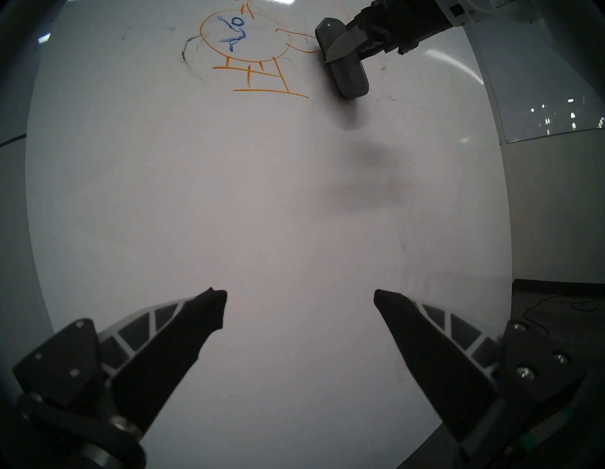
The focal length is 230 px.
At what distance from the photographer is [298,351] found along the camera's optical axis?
289 millimetres

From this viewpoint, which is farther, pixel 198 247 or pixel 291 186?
pixel 291 186

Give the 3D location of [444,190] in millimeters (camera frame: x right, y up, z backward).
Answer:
(320, 94, -486)

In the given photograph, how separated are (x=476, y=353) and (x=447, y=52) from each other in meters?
0.851

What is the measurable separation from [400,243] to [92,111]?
1.526 feet

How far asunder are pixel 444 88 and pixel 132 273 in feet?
2.454

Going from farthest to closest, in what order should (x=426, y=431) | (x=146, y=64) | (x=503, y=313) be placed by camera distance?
(x=503, y=313) → (x=426, y=431) → (x=146, y=64)

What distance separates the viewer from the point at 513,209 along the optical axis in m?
1.596

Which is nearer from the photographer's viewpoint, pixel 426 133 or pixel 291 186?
pixel 291 186

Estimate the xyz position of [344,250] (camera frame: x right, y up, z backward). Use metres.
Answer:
(0.064, -0.025, -0.336)

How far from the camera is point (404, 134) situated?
421mm

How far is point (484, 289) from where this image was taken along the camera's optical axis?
59.1 centimetres

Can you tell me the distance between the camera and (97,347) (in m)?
0.053

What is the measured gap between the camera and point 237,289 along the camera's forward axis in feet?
0.838

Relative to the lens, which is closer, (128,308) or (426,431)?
(128,308)

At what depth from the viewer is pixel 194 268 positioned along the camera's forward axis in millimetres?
234

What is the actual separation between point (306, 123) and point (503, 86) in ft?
7.062

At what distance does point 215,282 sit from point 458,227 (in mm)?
540

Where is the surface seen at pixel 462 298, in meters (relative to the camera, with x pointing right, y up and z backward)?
(0.396, -0.160, -0.518)

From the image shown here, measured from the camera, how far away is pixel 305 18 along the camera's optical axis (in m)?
0.316

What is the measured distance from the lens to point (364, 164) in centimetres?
36.2

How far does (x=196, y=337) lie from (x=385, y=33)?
353 millimetres

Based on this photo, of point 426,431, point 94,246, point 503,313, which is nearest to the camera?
point 94,246
